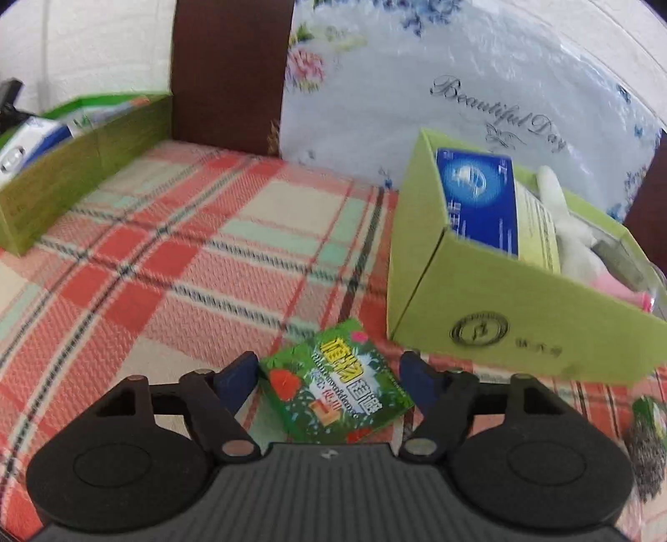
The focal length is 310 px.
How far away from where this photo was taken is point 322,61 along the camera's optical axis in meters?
0.261

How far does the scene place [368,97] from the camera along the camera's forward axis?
0.280 meters

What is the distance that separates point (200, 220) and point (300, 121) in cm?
16.8

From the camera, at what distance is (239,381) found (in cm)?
11.6

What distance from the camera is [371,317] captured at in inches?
7.74

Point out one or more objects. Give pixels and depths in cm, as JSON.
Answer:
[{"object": "small green box", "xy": [334, 386], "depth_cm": 14.1}]

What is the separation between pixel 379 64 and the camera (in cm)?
25.3

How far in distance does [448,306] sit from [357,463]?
0.365ft

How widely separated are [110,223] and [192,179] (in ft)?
0.322

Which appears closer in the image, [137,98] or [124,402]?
[124,402]

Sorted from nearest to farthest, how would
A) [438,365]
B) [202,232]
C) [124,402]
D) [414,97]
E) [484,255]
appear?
[124,402] → [484,255] → [438,365] → [202,232] → [414,97]

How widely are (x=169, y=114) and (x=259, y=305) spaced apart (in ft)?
1.070

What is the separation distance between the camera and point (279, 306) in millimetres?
190

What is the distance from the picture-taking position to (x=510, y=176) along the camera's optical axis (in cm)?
17.2

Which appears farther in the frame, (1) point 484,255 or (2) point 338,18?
(2) point 338,18

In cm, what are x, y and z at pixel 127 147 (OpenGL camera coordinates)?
(-23.2, 15.5, -27.7)

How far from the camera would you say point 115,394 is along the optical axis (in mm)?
73

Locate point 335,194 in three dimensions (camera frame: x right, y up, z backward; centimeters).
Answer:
(0.6, 8.7, -29.9)
